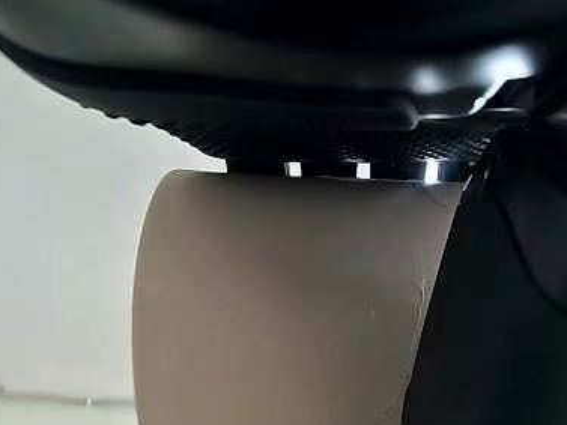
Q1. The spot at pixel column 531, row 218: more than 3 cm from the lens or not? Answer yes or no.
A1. yes

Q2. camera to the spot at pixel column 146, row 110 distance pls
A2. 7.2 cm

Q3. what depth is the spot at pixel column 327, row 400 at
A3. 9.5 cm

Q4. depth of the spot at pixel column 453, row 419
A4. 7.0 cm

